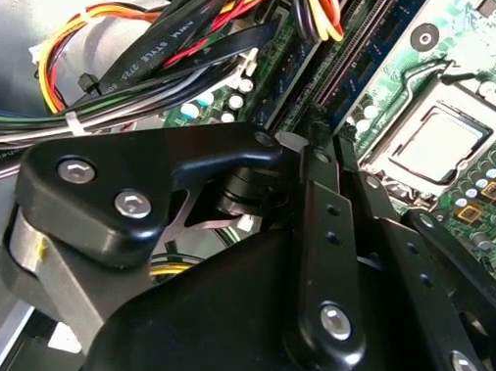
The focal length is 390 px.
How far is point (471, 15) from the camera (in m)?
0.155
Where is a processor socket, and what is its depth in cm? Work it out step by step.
Location: (447, 127)
Edges: (402, 184), (475, 95)
Apparent size = sqrt((475 - 402)**2 + (184 - 95)**2) = 115 px
Real size ~ 5.5 cm
Distance from the camera = focal length * real size / apparent size = 390 * 5.5 / 115 = 18.7 cm
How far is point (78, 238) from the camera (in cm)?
6.6
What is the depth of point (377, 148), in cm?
18.6
